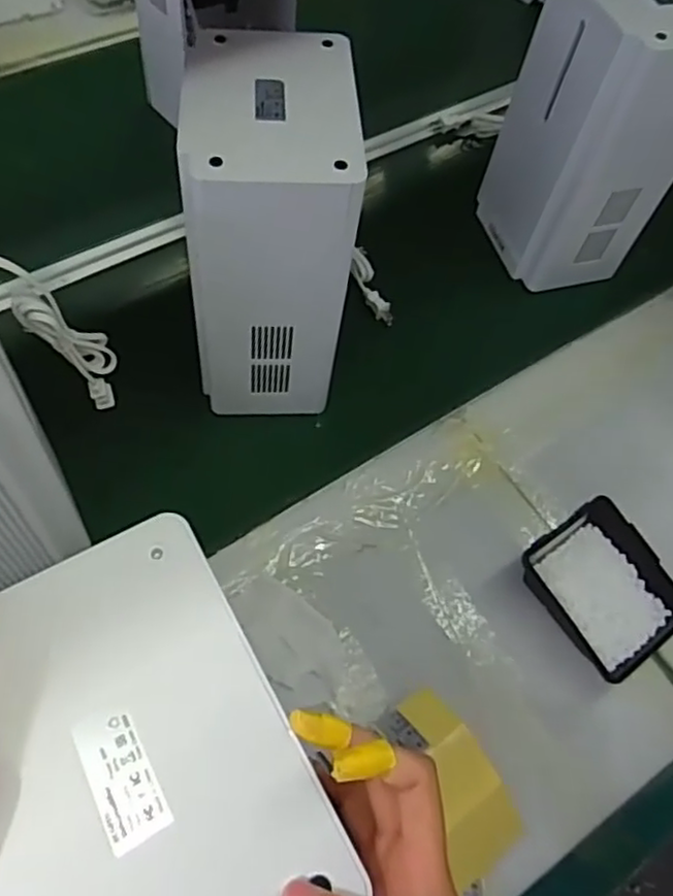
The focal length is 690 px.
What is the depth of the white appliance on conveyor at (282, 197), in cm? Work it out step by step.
Edge pixels: (270, 31), (270, 415)
Physical size ~ 38.7 cm
Size in pixels = 415 - 31 = 384 px
Depth = focal length * physical size / size in pixels = 690 * 38.7 / 384 = 69.5 cm
